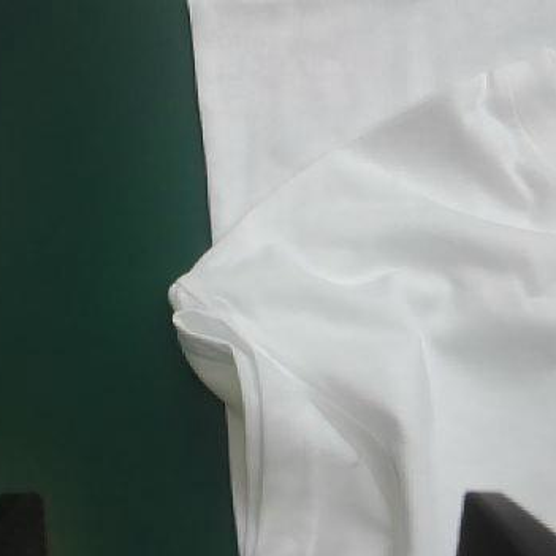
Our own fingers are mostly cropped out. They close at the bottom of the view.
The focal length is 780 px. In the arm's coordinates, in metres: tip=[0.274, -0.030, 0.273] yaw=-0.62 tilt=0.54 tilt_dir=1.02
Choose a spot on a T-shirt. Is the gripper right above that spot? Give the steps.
T-shirt: pixel (499, 297)
Going straight down, the gripper lands at: (277, 504)
Gap right in the picture ≈ 0.094 m
Gap up in the picture ≈ 0.080 m
Picture right, in the arm's axes = (cos(yaw), sin(yaw)) = (cos(-0.62), sin(-0.62)) = (0.814, -0.581)
Picture up, in the arm's axes = (-sin(yaw), cos(yaw)) = (0.581, 0.814)
Move = gap right × picture right + gap up × picture up = 0.094 × (0.814, -0.581) + 0.080 × (0.581, 0.814) = (0.123, 0.011) m
Target = tip + move = (0.274, -0.030) + (0.123, 0.011) = (0.397, -0.019) m
Distance to move = √(0.123² + 0.011²) = 0.123 m
Lined up (within 0.02 m)? 0.123 ≥ 0.02, so no
